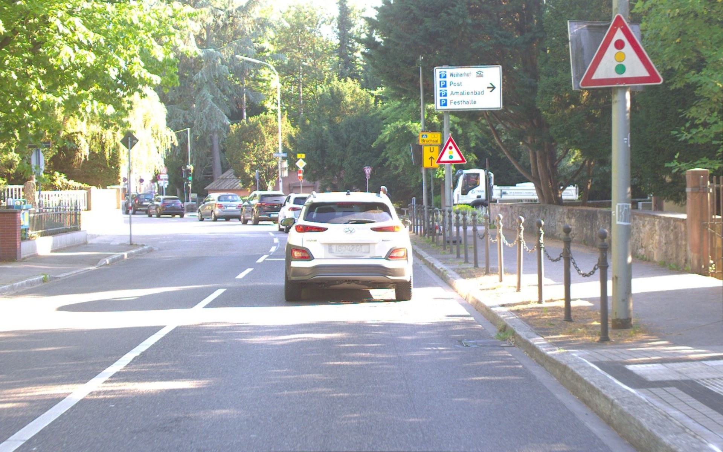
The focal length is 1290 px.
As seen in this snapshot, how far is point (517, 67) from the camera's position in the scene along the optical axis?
42.4 m

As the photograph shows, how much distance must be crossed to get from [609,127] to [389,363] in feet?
82.3

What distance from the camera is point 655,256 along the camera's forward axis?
23.7 m

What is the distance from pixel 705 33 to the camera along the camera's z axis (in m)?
27.2

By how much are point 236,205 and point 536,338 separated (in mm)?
58541

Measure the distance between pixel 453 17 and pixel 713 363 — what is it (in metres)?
30.7

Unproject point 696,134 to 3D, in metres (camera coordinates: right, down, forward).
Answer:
(8.25, -2.11, 31.52)

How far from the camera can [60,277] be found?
2496 cm

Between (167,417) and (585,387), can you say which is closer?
(167,417)

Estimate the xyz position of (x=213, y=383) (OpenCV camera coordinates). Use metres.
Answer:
(-1.18, 1.30, 10.40)

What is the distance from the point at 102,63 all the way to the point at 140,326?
19.7 meters

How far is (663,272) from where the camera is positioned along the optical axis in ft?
67.5

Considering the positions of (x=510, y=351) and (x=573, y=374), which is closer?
(x=573, y=374)

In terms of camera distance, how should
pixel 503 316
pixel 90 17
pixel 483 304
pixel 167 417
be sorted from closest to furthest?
pixel 167 417 < pixel 503 316 < pixel 483 304 < pixel 90 17

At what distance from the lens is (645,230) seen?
973 inches

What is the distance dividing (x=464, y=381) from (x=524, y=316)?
4.60 metres

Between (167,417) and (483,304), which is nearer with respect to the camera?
(167,417)

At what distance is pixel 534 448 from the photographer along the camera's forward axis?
7.77 meters

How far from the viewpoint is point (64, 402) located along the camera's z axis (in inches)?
361

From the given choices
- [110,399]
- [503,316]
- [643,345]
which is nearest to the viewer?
[110,399]

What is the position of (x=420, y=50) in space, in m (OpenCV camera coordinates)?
(1.97, -5.43, 41.31)

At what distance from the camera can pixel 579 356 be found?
11.0 metres

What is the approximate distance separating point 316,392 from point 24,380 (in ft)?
8.66
